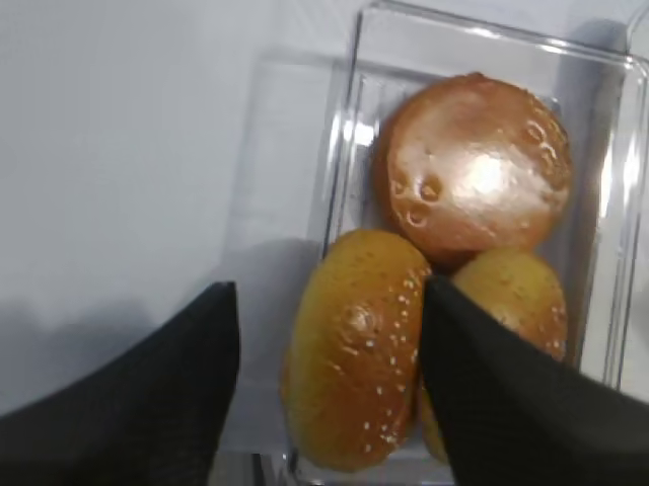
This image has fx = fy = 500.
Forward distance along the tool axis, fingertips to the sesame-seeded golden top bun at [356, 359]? 2.8 cm
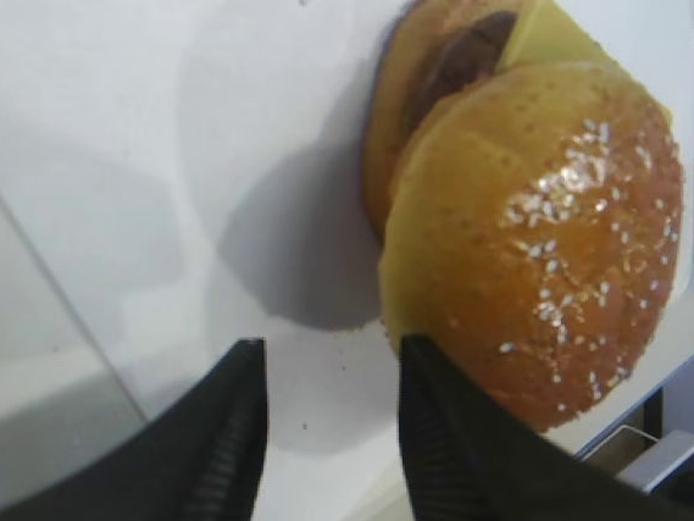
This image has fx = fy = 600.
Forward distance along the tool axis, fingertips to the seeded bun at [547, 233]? 0.8 cm
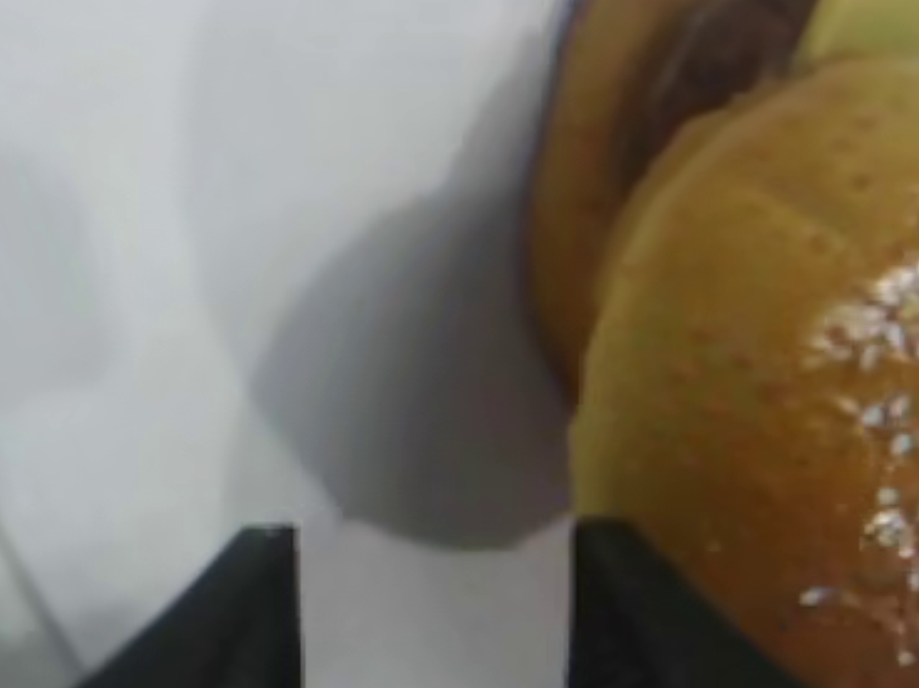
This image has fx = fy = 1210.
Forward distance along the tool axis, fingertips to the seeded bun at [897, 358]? 1.5 cm
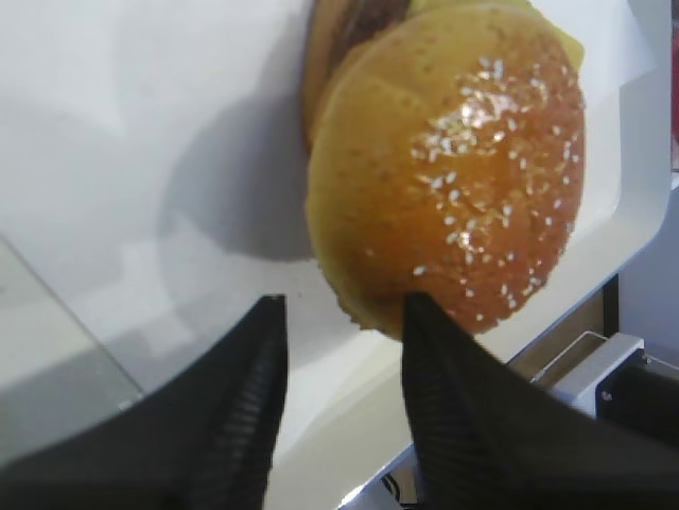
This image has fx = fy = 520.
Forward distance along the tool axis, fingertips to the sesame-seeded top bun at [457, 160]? 0.7 cm
